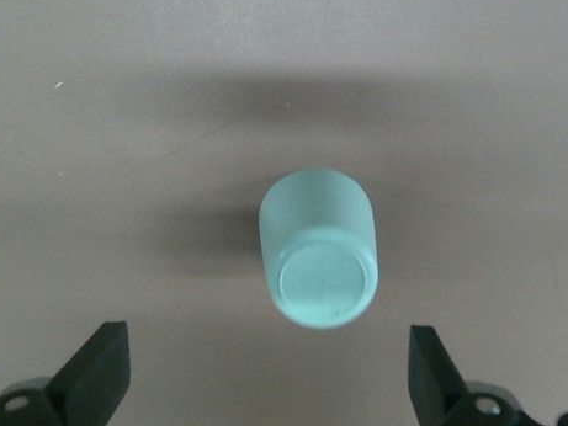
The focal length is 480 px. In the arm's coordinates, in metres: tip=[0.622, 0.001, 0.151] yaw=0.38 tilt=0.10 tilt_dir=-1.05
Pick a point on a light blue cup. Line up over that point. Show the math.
Light blue cup: pixel (317, 225)
Spot straight below the gripper: (279, 248)
Gap right in the image ≈ 0.019 m
Gap up in the image ≈ 0.010 m
Image right, in the arm's axes = (cos(yaw), sin(yaw)) = (cos(0.38), sin(0.38)) = (0.929, 0.371)
Image up, in the arm's axes = (-sin(yaw), cos(yaw)) = (-0.371, 0.929)
Move = gap right × image right + gap up × image up = 0.019 × (0.929, 0.371) + 0.010 × (-0.371, 0.929) = (0.014, 0.016) m
Goal = tip + move = (0.622, 0.001) + (0.014, 0.016) = (0.636, 0.017) m
Length of the move = √(0.014² + 0.016²) = 0.021 m
Lined up before the move (within 0.02 m)? 0.021 ≥ 0.02, so no
